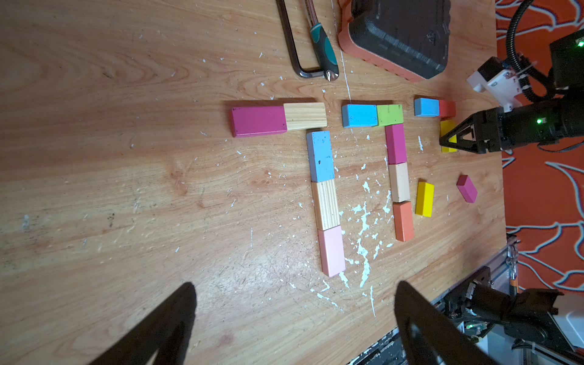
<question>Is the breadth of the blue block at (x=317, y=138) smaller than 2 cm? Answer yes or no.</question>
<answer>no</answer>
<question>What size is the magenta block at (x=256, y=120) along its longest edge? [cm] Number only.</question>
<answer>6.0</answer>
